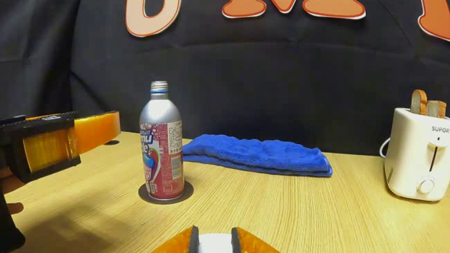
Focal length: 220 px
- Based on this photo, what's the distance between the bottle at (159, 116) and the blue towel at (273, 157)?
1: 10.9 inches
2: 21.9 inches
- 1: 10.9 inches
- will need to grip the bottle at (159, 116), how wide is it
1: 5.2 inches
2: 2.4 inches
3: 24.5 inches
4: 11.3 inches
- 2: 2.4 inches
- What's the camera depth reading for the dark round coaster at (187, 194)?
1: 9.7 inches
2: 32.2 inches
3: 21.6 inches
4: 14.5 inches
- 4: 14.5 inches
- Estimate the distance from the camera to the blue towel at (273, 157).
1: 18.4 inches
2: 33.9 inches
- 1: 18.4 inches
